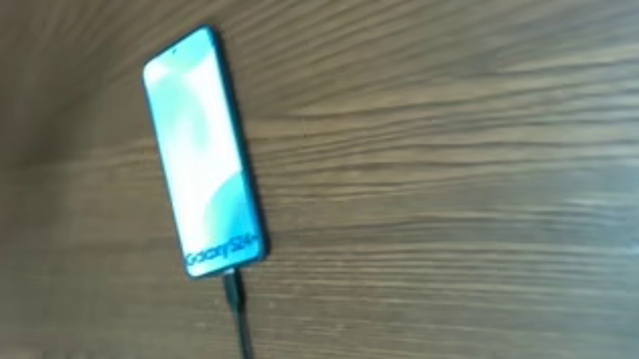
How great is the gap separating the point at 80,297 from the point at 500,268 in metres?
0.370

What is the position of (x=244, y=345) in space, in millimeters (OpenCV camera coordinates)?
(-50, 112, 438)

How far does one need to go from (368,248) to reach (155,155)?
0.194 meters

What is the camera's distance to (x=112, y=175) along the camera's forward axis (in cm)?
52.2

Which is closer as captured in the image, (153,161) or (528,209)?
(528,209)

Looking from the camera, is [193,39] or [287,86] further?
[193,39]

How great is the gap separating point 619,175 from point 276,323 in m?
0.228

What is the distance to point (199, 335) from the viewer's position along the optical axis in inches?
18.29

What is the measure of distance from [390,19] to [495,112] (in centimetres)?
8.3

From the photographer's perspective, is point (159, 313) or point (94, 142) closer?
point (159, 313)

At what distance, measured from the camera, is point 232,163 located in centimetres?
43.1

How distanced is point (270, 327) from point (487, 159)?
0.597 ft

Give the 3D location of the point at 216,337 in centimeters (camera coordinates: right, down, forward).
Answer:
(-7.1, 11.0, 45.4)

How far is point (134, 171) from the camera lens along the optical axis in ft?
1.661

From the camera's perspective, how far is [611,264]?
296mm

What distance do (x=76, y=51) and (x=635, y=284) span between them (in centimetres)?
45.2

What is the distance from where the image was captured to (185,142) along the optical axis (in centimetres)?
45.9

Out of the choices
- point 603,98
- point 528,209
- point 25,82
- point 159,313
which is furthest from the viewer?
point 25,82

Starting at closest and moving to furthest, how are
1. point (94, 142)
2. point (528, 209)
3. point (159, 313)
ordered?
point (528, 209)
point (159, 313)
point (94, 142)

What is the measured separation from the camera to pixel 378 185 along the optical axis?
0.374m

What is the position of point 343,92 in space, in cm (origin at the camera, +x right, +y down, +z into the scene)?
(1.5, -5.0, 38.9)

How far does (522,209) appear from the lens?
32.3 centimetres

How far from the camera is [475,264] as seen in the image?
33.8cm
